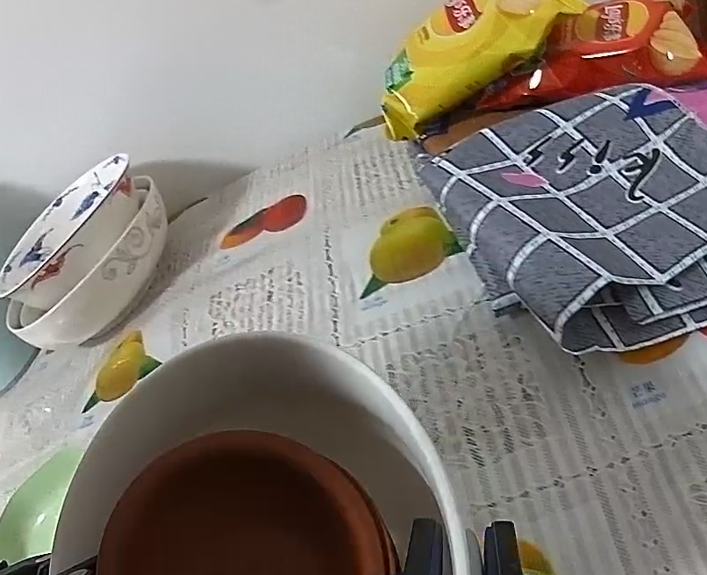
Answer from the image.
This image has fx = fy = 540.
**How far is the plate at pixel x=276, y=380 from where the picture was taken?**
about 137 millimetres

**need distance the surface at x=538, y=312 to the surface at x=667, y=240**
about 84 millimetres

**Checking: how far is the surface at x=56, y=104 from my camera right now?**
about 496 millimetres

